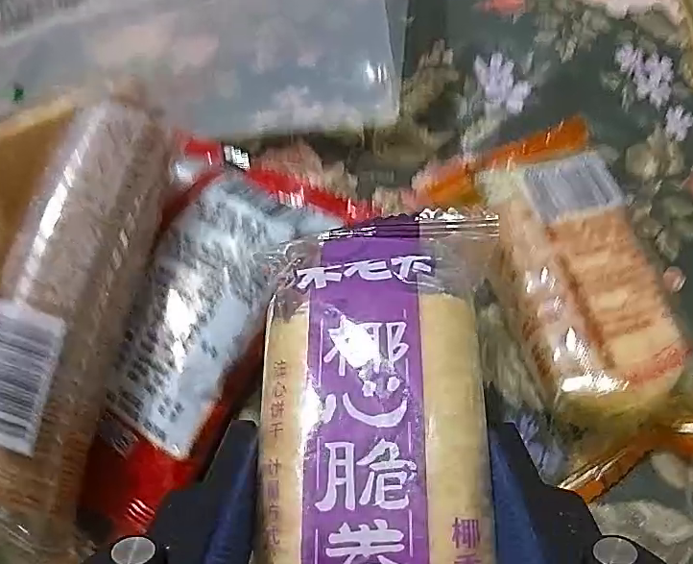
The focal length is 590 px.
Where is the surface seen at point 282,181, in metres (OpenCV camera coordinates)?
(-0.020, -0.032, 0.184)

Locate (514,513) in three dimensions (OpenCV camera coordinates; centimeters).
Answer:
(2.7, 3.7, 8.8)

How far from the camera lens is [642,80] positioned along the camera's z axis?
201 mm

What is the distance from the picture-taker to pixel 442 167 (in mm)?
208

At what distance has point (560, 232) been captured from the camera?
14.1cm

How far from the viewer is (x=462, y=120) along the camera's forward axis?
0.710 ft

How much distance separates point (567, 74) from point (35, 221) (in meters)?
0.190

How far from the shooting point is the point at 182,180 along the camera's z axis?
0.560 ft

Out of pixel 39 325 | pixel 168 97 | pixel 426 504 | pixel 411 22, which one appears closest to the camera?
pixel 426 504

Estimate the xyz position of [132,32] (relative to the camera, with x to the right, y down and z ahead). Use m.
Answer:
(-0.076, -0.088, 0.187)

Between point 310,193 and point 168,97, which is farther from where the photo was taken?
point 168,97

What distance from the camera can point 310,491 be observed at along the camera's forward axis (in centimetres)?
9.6

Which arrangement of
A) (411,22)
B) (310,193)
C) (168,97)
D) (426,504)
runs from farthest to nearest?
(411,22)
(168,97)
(310,193)
(426,504)

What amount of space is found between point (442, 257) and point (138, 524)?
9.6 centimetres

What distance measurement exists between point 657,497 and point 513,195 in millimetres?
85

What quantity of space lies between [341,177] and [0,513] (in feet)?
0.518

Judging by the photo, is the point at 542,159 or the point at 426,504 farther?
the point at 542,159

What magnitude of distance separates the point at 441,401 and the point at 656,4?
0.217m

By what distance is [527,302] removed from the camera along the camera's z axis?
0.441ft

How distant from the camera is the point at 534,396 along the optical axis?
5.51 inches

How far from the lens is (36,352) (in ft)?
0.384

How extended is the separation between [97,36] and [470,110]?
0.142 meters

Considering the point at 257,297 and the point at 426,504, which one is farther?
the point at 257,297
